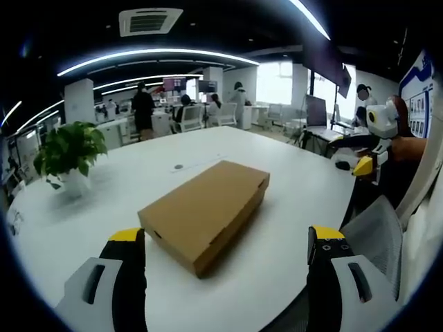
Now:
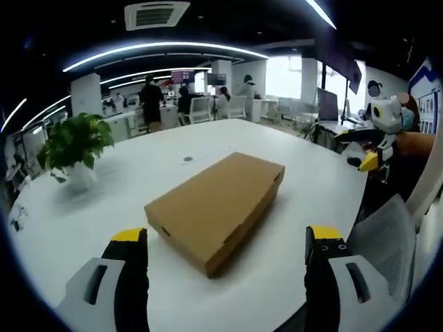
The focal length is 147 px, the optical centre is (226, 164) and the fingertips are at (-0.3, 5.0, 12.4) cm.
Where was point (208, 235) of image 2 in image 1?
[195, 237]
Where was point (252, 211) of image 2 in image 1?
[236, 216]
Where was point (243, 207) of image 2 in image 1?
[228, 212]
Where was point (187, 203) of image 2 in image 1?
[177, 209]
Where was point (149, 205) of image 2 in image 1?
[142, 211]
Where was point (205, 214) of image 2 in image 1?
[193, 218]
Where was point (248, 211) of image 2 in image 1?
[232, 216]
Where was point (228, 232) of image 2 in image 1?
[213, 234]
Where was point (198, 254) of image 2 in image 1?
[186, 254]
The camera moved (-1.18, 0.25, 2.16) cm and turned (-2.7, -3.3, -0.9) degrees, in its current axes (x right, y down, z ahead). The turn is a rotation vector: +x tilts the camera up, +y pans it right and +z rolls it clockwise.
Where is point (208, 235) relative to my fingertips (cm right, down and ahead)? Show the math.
Match in image 1: (195, 237)
Lens distortion: small
With the camera's turn undone = (195, 237) rotated by (2.7, 3.3, 0.9) degrees = (203, 227)
Shift in y = 227 - 235 = -8 px, too small to triangulate
Estimated depth: about 18.7 cm
Right of the camera: about -2.6 cm
Down from the camera: about 9.9 cm
From the fingertips = (right, down, depth) - fingertips = (-2.6, 9.9, 18.7) - (-0.3, 5.0, 12.4) = (-2.3, 4.9, 6.3) cm
Would the fingertips close on that exact spot? no
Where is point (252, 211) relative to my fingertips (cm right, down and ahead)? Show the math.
Match in image 1: (236, 216)
Lens distortion: small
With the camera's turn undone = (236, 216) rotated by (2.7, 3.3, 0.9) degrees = (244, 209)
Shift in x = 244 - 252 = -8 px, too small to triangulate
Estimated depth: about 23.0 cm
Right of the camera: about 4.2 cm
Down from the camera: about 7.6 cm
From the fingertips = (right, down, depth) - fingertips = (4.2, 7.6, 23.0) - (-0.3, 5.0, 12.4) = (4.5, 2.6, 10.6) cm
Would the fingertips close on that exact spot? no
